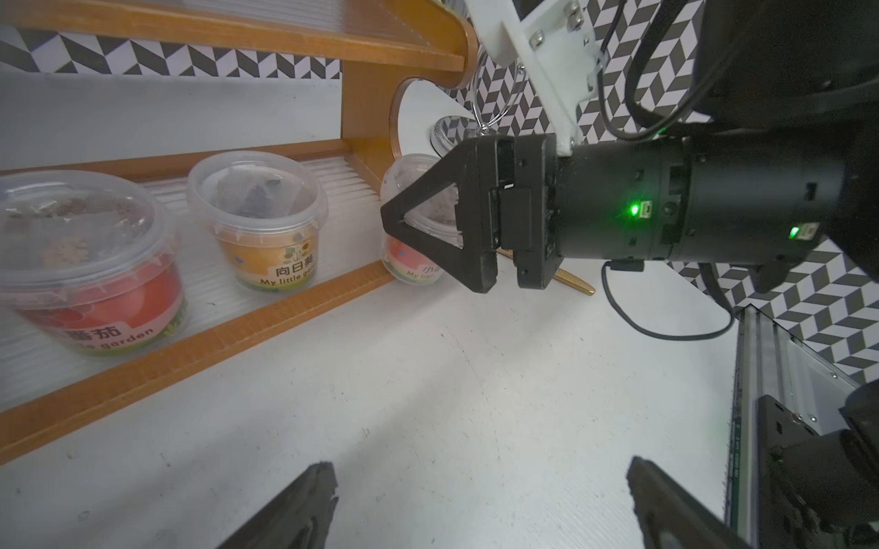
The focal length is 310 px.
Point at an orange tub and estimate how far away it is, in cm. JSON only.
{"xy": [270, 247], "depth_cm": 18.4}
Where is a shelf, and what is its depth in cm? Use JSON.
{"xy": [237, 328], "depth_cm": 19.4}
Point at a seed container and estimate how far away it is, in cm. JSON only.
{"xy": [409, 266], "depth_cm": 25.3}
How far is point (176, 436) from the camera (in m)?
0.168
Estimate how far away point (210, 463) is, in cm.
16.6
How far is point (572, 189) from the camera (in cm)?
14.8
